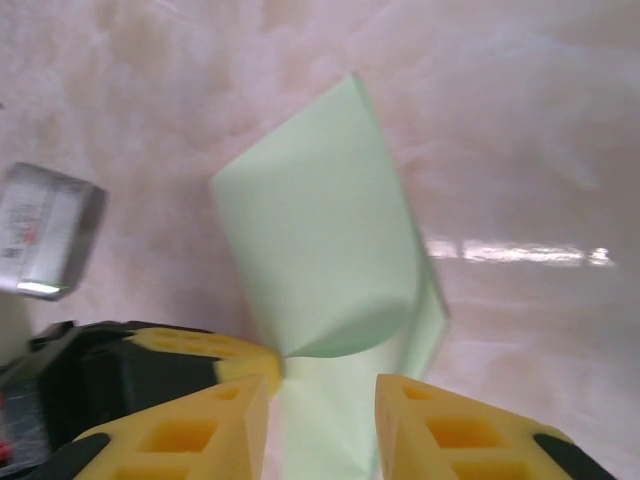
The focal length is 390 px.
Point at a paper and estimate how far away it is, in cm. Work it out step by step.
Position in the image: (321, 229)
Opposite edges: (294, 117), (374, 436)
Span in the image = sqrt((374 - 294)^2 + (436 - 117)^2) = 329 px
Actual span: about 13.4 cm
Depth = focal length * actual span / span in the image = 390 * 13.4 / 329 = 15.9 cm
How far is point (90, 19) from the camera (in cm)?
28.4
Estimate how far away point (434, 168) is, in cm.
13.3
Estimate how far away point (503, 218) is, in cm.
12.0
